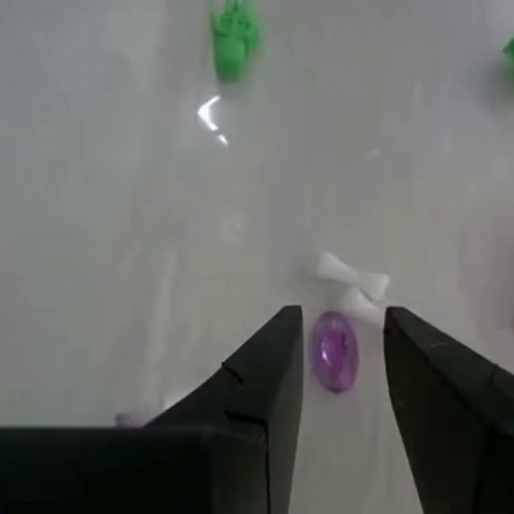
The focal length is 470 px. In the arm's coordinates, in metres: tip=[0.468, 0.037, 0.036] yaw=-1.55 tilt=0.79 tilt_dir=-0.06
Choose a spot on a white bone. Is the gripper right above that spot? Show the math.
White bone: at (330, 270)
Going straight down, the gripper lands at: (337, 362)
Gap right in the picture: about -0.001 m
Gap up in the picture: about 0.029 m
Picture right, in the arm's axes = (cos(yaw), sin(yaw)) = (cos(-1.55), sin(-1.55)) = (0.021, -1.000)
Picture up, in the arm's axes = (-sin(yaw), cos(yaw)) = (1.000, 0.021)
Move = gap right * picture right + gap up * picture up = -0.001 * (0.021, -1.000) + 0.029 * (1.000, 0.021) = (0.029, 0.002) m
Goal = tip + move = (0.468, 0.037) + (0.029, 0.002) = (0.497, 0.039) m
Distance to move = sqrt(0.029^2 + 0.002^2) = 0.029 m
Lined up (within 0.02 m)? 0.029 >= 0.02, so no
